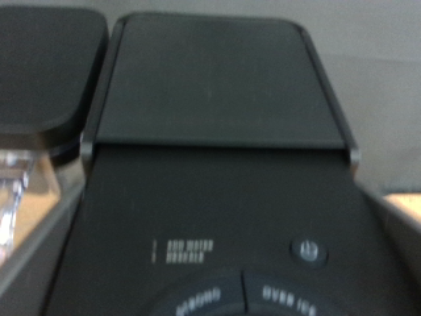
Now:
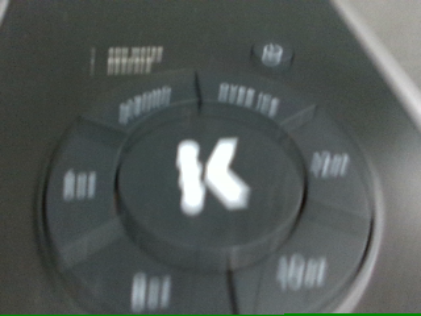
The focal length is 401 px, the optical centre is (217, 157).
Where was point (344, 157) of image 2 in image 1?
out of view
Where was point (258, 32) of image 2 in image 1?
[295, 229]
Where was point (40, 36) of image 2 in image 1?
[110, 229]
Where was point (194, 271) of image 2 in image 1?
out of view
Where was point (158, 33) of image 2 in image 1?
[209, 227]
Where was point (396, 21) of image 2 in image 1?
out of view
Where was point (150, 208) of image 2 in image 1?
out of view
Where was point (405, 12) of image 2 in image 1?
out of view
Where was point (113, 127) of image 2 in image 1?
out of view
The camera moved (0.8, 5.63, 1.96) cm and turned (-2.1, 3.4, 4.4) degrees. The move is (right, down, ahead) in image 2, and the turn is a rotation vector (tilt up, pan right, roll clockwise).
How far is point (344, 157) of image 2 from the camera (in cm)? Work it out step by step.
Match in image 1: out of view, so can't triangulate
Estimated depth ≈ 9.1 cm
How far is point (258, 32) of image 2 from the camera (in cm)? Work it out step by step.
Match in image 1: (295, 229)
Lens distortion: small
Without the rotation = (295, 229) rotated by (2.1, -3.4, -4.4) degrees = (275, 208)
Shift in y = 208 - 32 = 176 px
Pixels from centre = 208 - 157 = 51 px
Depth = (focal length × move down - pixels from centre × move ahead) / shift = (401 × 5.63 - 51 × 1.96) / 176 = (2257.63 - 99.96) / 176 = 2157.67 / 176 = 12.3 cm
